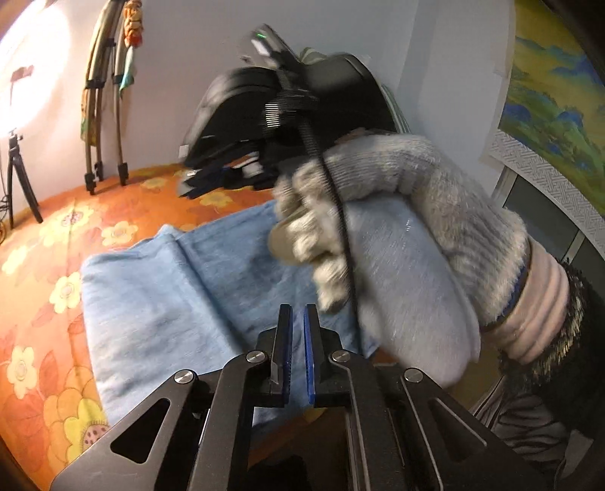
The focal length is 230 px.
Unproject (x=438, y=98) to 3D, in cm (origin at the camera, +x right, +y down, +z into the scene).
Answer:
(74.9, -81.6, 89.1)

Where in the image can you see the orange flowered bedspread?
(45, 242)

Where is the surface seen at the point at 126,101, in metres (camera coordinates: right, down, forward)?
(-0.399, -0.339, 0.336)

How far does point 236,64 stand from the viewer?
457 mm

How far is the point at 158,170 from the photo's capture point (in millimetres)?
500

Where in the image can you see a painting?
(560, 113)

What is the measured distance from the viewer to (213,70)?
1.411 feet

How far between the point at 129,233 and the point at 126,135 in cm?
27.4

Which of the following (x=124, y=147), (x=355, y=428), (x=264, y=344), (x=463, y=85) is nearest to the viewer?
(x=355, y=428)

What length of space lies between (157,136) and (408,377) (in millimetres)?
635

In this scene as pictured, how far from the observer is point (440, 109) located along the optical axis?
0.92 metres

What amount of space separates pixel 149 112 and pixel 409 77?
3.814 feet

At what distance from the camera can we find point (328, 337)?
0.09 meters

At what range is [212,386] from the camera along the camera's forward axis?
0.06 metres

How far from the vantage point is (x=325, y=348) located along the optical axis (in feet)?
0.28

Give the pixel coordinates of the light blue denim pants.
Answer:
[170, 302]

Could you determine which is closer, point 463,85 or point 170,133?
point 170,133

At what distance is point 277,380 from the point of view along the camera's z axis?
2.71 inches

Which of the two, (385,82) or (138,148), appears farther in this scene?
(385,82)

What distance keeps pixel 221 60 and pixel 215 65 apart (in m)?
0.02
